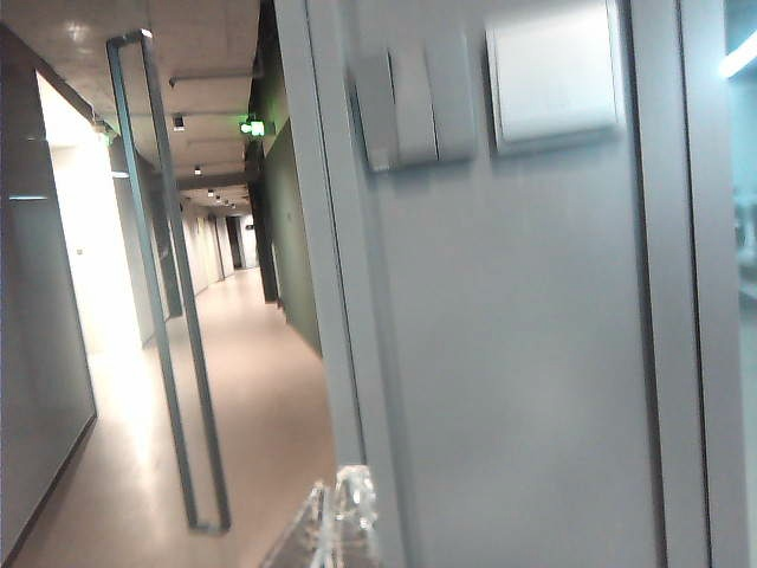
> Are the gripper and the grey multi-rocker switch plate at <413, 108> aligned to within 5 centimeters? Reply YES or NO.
YES
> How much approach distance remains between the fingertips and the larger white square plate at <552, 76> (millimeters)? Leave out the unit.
321
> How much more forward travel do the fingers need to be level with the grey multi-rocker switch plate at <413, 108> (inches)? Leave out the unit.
13.2
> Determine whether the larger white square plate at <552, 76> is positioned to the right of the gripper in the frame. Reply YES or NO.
YES
